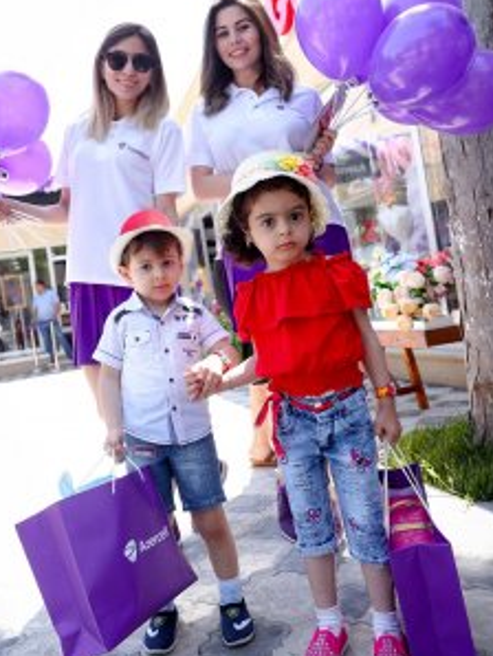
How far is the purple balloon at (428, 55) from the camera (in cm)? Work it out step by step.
Opposite edges: (373, 53), (473, 53)
Physical size ≈ 28.7 cm
Apparent size = 473 − 373 = 100 px
Focal length ≈ 740 px
Distance from the camera = focal length × physical size / apparent size = 740 × 28.7 / 100 = 212.4 cm
